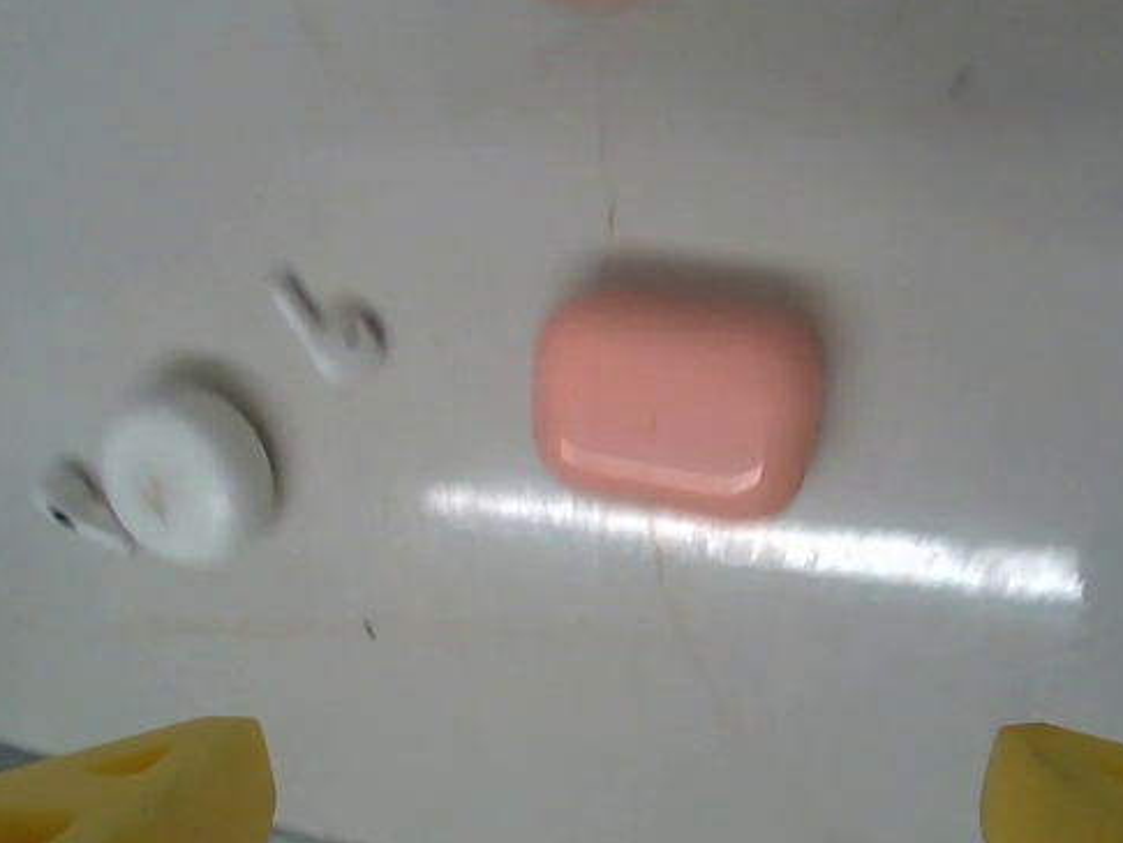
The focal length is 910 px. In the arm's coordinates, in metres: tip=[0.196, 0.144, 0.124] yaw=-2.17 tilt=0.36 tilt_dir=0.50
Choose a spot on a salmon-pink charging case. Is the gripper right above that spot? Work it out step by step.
Salmon-pink charging case: pixel (680, 398)
Where the gripper would land: (779, 477)
Offset right in the picture ≈ -0.020 m
Offset up in the picture ≈ 0.015 m
Picture right, in the arm's axes = (cos(yaw), sin(yaw)) = (cos(-2.17), sin(-2.17)) = (-0.564, -0.826)
Picture up, in the arm's axes = (-sin(yaw), cos(yaw)) = (0.826, -0.564)
Move = offset right × picture right + offset up × picture up = -0.020 × (-0.564, -0.826) + 0.015 × (0.826, -0.564) = (0.024, 0.008) m
Target = tip + move = (0.196, 0.144) + (0.024, 0.008) = (0.220, 0.152) m
Length of the move = √(0.024² + 0.008²) = 0.025 m
Lined up (within 0.02 m)? 0.025 ≥ 0.02, so no
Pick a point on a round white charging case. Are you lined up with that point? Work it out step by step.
Round white charging case: pixel (186, 476)
Where the gripper would land: (779, 477)
Offset right in the picture ≈ -0.155 m
Offset up in the picture ≈ -0.019 m
Picture right, in the arm's axes = (cos(yaw), sin(yaw)) = (cos(-2.17), sin(-2.17)) = (-0.564, -0.826)
Picture up, in the arm's axes = (-sin(yaw), cos(yaw)) = (0.826, -0.564)
Move = offset right × picture right + offset up × picture up = -0.155 × (-0.564, -0.826) + (-0.019) × (0.826, -0.564) = (0.072, 0.139) m
Target = tip + move = (0.196, 0.144) + (0.072, 0.139) = (0.268, 0.283) m
Length of the move = √(0.072² + 0.139²) = 0.157 m
Lined up (within 0.02 m)? 0.157 ≥ 0.02, so no
